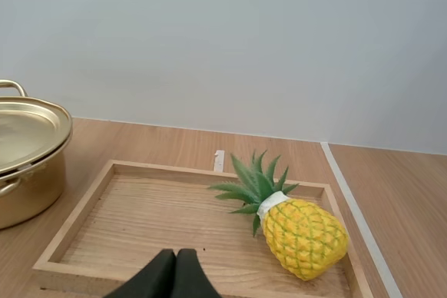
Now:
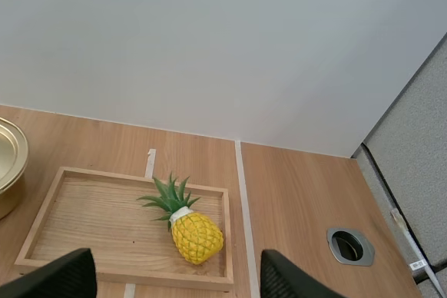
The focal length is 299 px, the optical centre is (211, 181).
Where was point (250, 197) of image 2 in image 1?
[360, 200]
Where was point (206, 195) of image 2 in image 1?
[298, 194]
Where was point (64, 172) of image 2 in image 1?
[114, 166]
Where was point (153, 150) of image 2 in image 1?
[221, 152]
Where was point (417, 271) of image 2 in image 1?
out of view
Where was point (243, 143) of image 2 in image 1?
[331, 144]
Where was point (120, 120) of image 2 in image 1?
[181, 124]
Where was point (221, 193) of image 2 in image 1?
[321, 189]
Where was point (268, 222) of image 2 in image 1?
[396, 230]
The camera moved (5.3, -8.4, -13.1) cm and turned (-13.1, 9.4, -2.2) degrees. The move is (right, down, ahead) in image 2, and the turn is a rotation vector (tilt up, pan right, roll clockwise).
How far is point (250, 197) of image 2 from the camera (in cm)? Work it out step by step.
Same point in image 1: (360, 200)
Lens distortion: small
Without the rotation = (360, 200) rotated by (13.1, -9.4, 2.2) degrees = (304, 137)
Parallax in y = 137 − 197 = -60 px
Pixels from centre = 137 − 181 = -44 px
Depth = (focal length × move down − pixels from centre × move ahead) ÷ parallax = (299 × (-8.4) − (-44) × (-13.1)) ÷ (-60) = (-2511.6 − 576.4) ÷ (-60) = -3088 ÷ (-60) = 51.5 cm
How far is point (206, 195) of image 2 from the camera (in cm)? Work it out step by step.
Same point in image 1: (298, 194)
Lens distortion: small
Without the rotation = (298, 194) rotated by (13.1, -9.4, 2.2) degrees = (248, 128)
Parallax in y = 128 − 195 = -67 px
Pixels from centre = 128 − 181 = -53 px
Depth = (focal length × move down − pixels from centre × move ahead) ÷ parallax = (299 × (-8.4) − (-53) × (-13.1)) ÷ (-67) = (-2511.6 − 694.3) ÷ (-67) = -3205.9 ÷ (-67) = 47.8 cm
